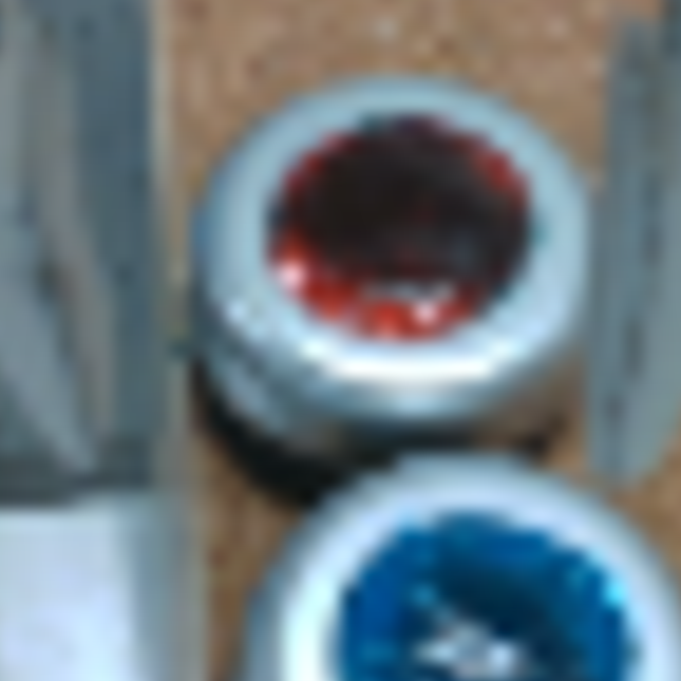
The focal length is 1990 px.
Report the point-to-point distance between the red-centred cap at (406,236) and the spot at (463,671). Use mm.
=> 73
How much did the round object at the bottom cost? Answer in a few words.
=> Can't tell from the photo.
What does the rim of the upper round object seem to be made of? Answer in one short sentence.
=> It seems to be made of shiny, silvery metal or metal-look plastic.
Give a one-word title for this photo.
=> Sparkle
